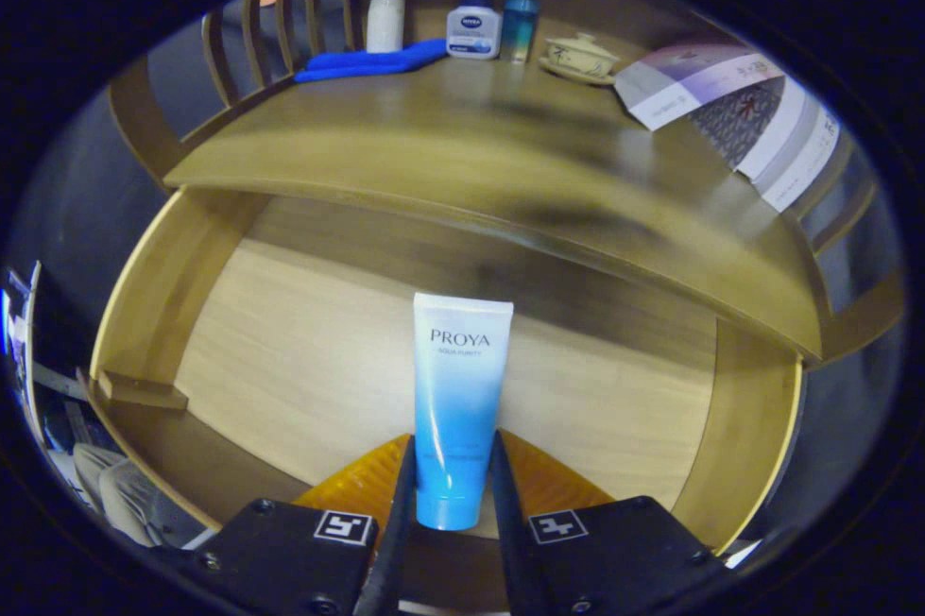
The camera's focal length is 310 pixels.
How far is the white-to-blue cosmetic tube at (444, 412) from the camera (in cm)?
12.9
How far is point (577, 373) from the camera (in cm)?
20.8
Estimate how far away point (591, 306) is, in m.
0.23
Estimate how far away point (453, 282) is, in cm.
22.9
